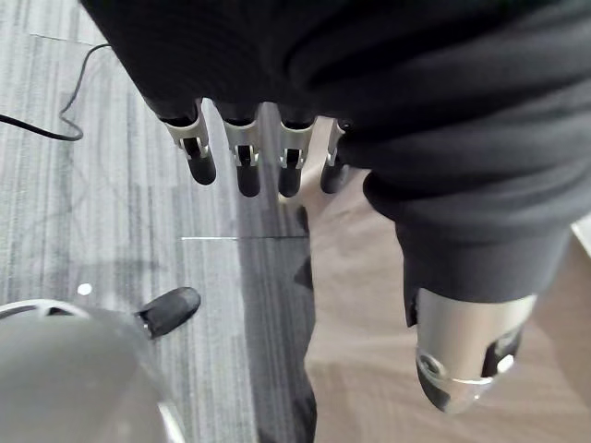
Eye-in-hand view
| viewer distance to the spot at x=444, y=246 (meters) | 0.061 |
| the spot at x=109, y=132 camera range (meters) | 0.645 |
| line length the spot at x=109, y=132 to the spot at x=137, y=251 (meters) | 0.290 |
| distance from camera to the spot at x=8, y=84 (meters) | 0.594 |
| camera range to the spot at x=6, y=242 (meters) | 0.521 |
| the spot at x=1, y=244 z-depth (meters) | 0.517 |
